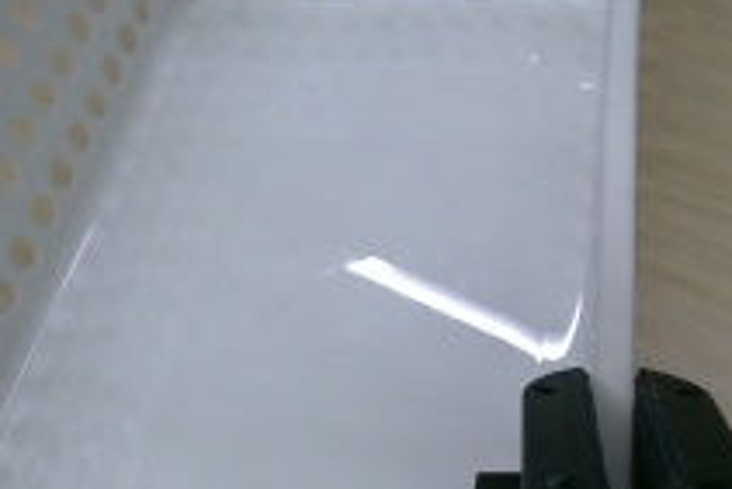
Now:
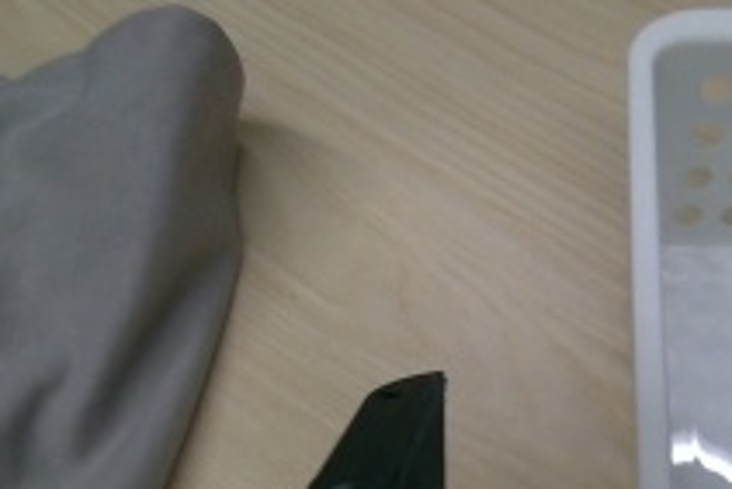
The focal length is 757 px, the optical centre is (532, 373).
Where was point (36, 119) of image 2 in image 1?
out of view
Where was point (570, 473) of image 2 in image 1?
out of view
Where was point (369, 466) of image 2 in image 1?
on the gripper
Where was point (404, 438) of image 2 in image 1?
on the gripper
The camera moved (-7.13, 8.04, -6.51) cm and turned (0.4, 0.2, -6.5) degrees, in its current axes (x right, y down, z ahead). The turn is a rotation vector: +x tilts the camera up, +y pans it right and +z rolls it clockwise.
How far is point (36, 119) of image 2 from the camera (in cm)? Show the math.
In image 1: out of view, so can't triangulate
Depth ≈ 21.1 cm
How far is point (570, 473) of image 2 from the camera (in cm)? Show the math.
In image 1: out of view, so can't triangulate
Depth ≈ 20.5 cm
